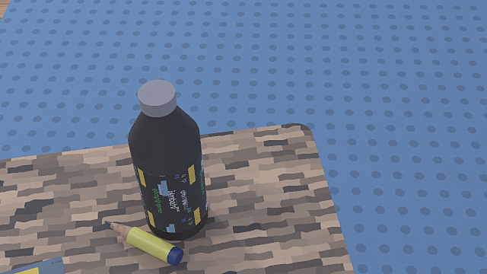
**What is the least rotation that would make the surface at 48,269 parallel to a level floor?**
0°.

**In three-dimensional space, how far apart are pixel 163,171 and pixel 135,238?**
10.0 centimetres.

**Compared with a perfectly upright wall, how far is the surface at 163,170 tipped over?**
0°.

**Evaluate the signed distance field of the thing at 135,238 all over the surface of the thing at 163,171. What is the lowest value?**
0.6 centimetres.

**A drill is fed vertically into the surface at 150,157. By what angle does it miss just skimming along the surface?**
28°.

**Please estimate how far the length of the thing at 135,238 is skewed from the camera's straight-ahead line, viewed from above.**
60°.

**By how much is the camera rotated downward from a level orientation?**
48°.

